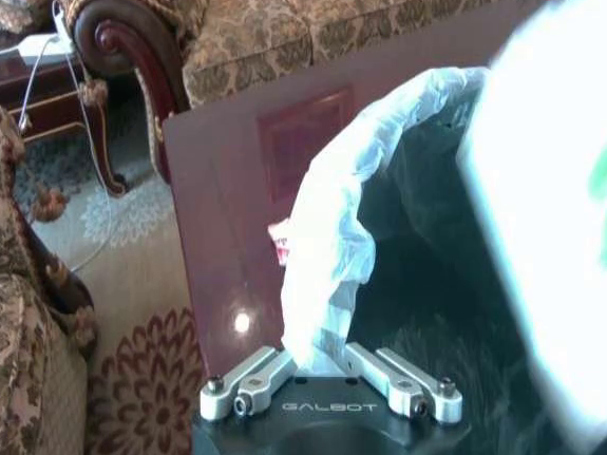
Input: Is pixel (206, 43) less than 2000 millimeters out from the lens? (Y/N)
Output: Y.
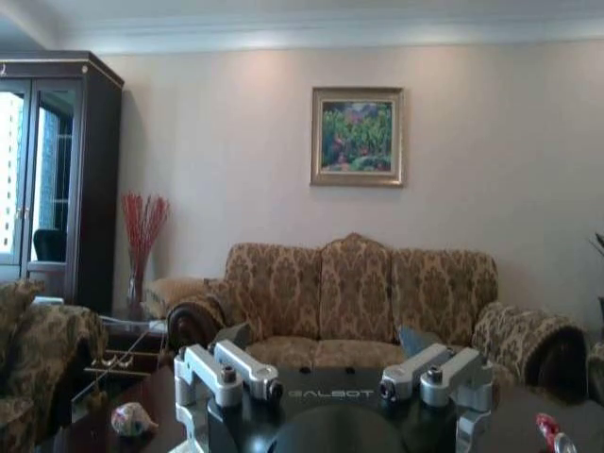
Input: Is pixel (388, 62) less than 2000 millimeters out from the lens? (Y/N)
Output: N.
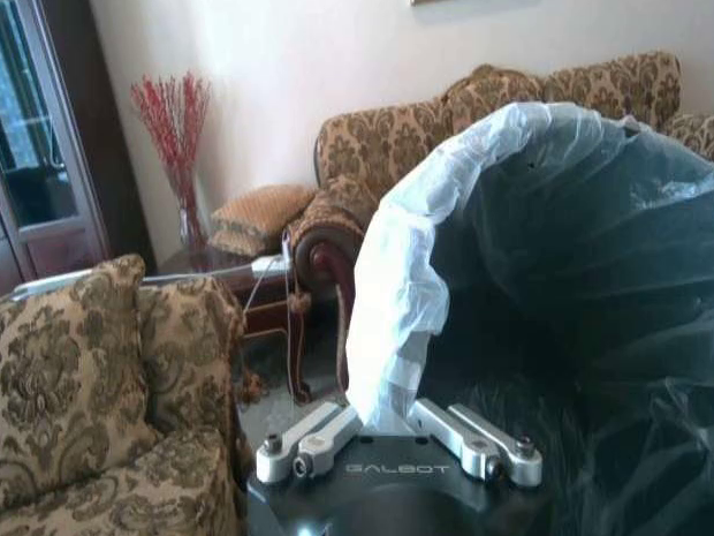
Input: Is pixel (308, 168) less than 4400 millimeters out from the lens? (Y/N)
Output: Y.
